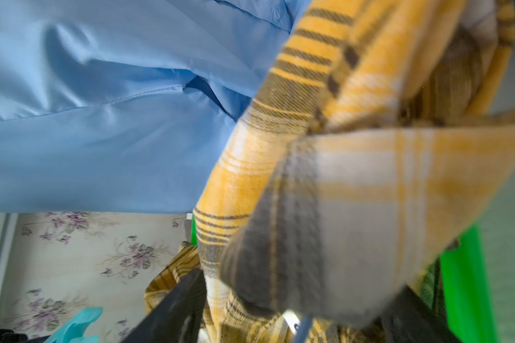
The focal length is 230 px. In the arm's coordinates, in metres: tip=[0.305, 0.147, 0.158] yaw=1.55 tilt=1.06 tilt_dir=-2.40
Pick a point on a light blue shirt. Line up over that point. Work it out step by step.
Light blue shirt: pixel (118, 46)
Spot straight below the gripper: (435, 246)
Error right in the image ≈ -0.140 m
Error up in the image ≈ 0.146 m
Image right, in the arm's axes = (cos(yaw), sin(yaw)) = (cos(1.55), sin(1.55)) = (0.021, 1.000)
Image up, in the arm's axes = (-sin(yaw), cos(yaw)) = (-1.000, 0.021)
Move = error right × image right + error up × image up = -0.140 × (0.021, 1.000) + 0.146 × (-1.000, 0.021) = (-0.149, -0.137) m
Target = tip + move = (0.305, 0.147) + (-0.149, -0.137) = (0.156, 0.010) m
Distance to move = √((-0.149)² + (-0.137)²) = 0.202 m
Lined up before moving (within 0.02 m)? 0.202 ≥ 0.02, so no
